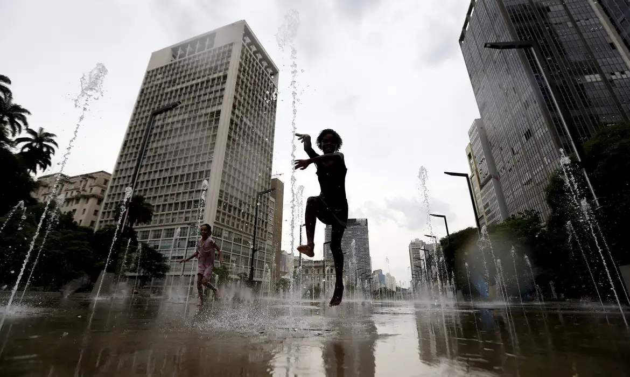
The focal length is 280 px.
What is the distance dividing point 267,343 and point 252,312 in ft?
18.9

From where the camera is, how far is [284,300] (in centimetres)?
2677

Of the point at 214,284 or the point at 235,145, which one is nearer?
the point at 214,284

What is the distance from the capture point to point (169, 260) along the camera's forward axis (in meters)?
61.5

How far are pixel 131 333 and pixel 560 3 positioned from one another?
92.8 m

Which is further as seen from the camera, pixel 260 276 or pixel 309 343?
pixel 260 276

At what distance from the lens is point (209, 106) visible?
241ft

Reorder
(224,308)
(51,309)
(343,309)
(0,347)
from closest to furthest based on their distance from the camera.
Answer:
1. (0,347)
2. (51,309)
3. (224,308)
4. (343,309)

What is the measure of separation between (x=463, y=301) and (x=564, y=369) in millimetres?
29877

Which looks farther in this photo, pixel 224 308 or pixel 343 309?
pixel 343 309

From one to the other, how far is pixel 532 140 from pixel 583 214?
1960 inches

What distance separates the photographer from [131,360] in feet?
7.07

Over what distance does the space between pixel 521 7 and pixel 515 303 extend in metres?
73.2

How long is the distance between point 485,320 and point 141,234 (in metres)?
74.8

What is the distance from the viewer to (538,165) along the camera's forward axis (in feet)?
187

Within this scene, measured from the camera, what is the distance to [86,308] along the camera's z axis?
7250mm

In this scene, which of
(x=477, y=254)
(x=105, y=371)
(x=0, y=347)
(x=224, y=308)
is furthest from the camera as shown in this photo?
(x=477, y=254)

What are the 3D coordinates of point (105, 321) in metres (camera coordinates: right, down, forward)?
(-3.46, 2.20, 4.69)

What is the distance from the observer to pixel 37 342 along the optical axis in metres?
2.63

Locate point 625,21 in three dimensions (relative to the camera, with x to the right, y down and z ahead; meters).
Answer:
(47.24, -25.32, 43.00)

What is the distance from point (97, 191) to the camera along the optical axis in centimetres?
7950

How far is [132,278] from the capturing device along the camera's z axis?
214ft

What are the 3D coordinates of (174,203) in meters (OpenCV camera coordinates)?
(-32.71, 3.44, 65.75)
